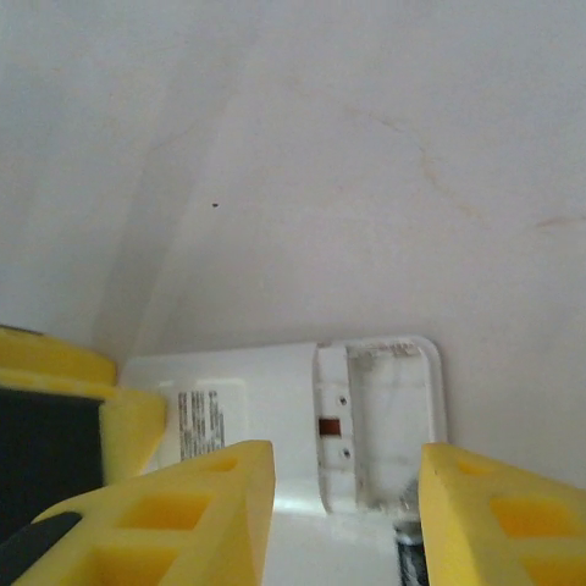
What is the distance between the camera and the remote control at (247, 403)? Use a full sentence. The remote control at (247, 403) has a depth from the camera of 159 mm.
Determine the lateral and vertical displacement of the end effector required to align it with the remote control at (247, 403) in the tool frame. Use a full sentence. In gripper coordinates, pointing the fingers straight at the remote control at (247, 403) calls for a shift of 33 mm left and 32 mm down.
